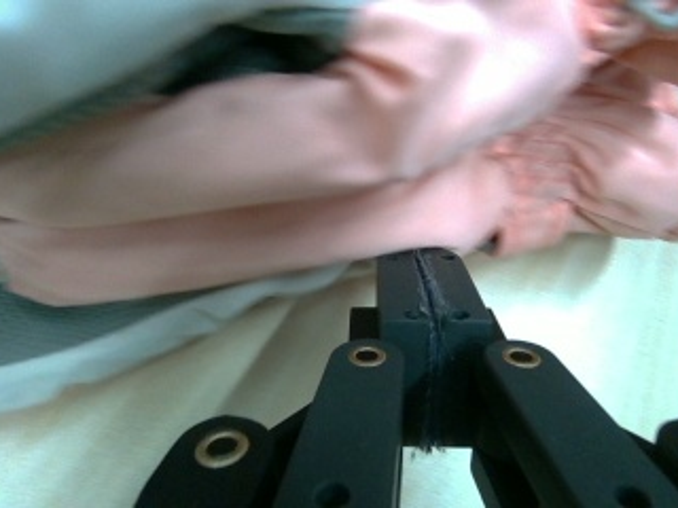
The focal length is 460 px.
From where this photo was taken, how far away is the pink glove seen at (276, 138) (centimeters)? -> 9.5 centimeters
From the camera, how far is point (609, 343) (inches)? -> 5.3 inches
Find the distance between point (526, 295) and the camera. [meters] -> 0.138 meters
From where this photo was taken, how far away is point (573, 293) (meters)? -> 0.140 meters
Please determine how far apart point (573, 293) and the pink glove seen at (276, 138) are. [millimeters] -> 104 millimeters
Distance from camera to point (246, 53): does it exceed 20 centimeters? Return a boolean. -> False
